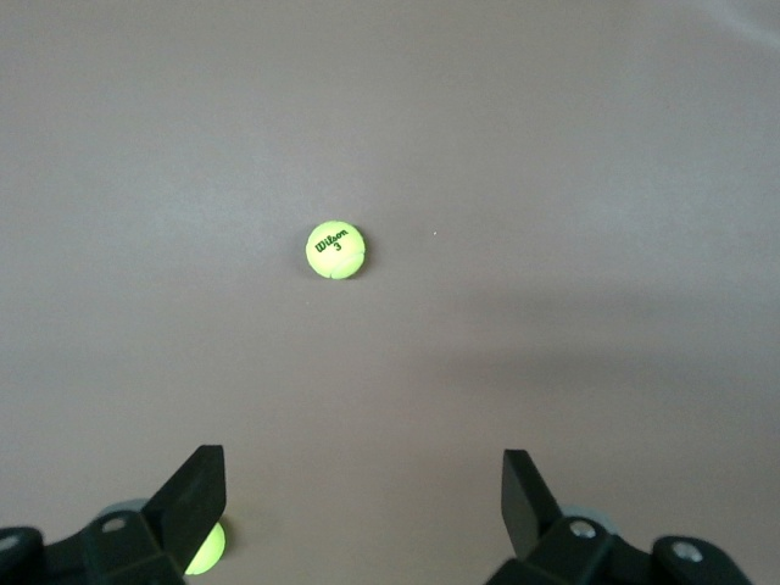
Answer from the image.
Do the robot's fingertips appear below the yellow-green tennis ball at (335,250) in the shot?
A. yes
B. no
A
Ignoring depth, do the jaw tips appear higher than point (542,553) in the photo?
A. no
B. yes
B
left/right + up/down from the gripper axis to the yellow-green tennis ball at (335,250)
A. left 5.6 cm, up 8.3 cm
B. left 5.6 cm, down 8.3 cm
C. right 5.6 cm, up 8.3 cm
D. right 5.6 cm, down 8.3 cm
A
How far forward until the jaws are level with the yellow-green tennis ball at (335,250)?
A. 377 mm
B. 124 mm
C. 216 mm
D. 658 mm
A
